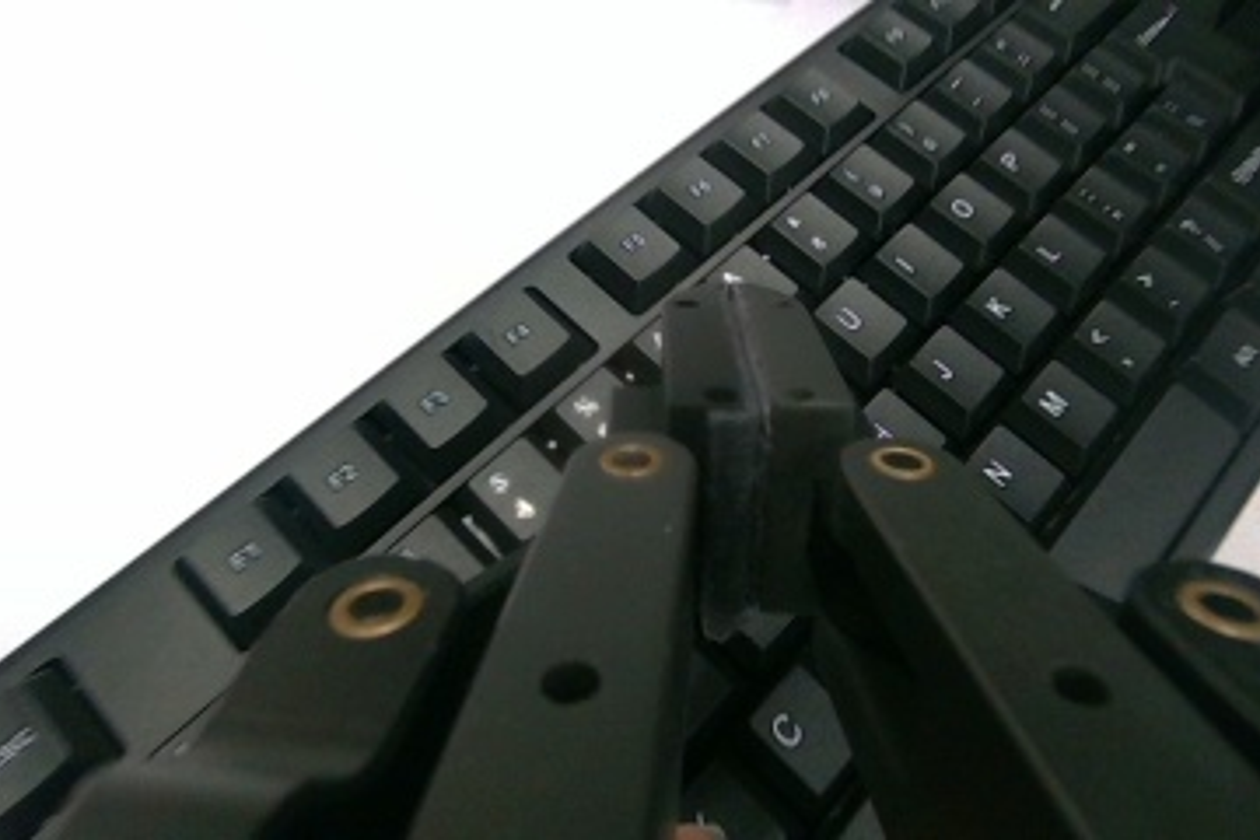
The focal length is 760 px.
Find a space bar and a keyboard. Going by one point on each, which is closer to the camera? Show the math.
Space bar: at (1118, 537), depth ≈ 12.8 cm
Keyboard: at (1065, 197), depth ≈ 15.7 cm
Comparison: 12.8 < 15.7
Closer: space bar
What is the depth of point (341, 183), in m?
0.174
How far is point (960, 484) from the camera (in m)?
0.075
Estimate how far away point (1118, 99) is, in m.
0.169
